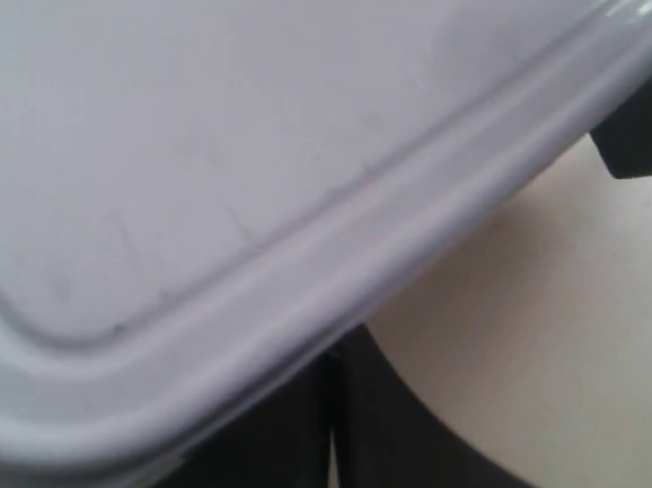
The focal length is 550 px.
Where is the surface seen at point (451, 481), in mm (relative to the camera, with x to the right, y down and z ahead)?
(14, 26, 63)

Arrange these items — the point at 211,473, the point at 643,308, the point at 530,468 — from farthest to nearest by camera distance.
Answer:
the point at 643,308 → the point at 530,468 → the point at 211,473

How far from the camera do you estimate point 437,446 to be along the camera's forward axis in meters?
0.07

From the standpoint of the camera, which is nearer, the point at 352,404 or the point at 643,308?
the point at 352,404

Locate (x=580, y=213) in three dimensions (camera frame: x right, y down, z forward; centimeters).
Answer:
(7.9, -1.0, 17.3)

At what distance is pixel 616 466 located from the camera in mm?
157

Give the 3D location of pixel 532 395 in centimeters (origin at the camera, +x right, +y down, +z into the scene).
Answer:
(5.6, 4.1, 15.5)

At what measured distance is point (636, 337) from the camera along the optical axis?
0.17 m

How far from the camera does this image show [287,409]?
8.1cm

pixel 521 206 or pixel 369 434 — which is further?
pixel 521 206

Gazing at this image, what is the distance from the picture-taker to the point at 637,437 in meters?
0.16

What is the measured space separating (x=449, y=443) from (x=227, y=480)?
1.11 inches

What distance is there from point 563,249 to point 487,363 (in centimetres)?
4.4

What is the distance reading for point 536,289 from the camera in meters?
0.16

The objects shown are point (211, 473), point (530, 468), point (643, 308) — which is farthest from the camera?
point (643, 308)

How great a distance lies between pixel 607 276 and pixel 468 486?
13.0 centimetres

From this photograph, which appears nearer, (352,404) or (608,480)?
(352,404)

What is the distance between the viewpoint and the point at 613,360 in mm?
165

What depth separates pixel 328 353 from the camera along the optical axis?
0.10 meters

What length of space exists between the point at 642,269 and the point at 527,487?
13.6cm

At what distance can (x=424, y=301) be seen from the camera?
0.504 feet

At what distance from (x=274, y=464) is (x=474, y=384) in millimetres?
96
